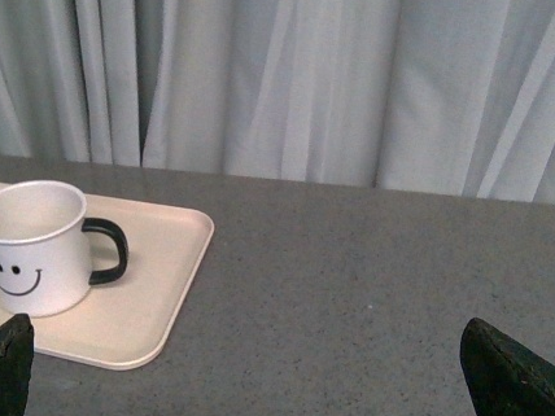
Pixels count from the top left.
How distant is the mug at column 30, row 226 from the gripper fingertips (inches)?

Close to 15.8 inches.

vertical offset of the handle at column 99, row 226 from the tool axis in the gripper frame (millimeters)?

It's 153 millimeters down.

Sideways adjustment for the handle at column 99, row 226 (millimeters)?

Just about 97 millimeters to the left.

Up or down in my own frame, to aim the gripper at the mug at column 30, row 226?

It's down.

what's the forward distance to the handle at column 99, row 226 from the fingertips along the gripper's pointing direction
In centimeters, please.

Still 29.3 centimeters.

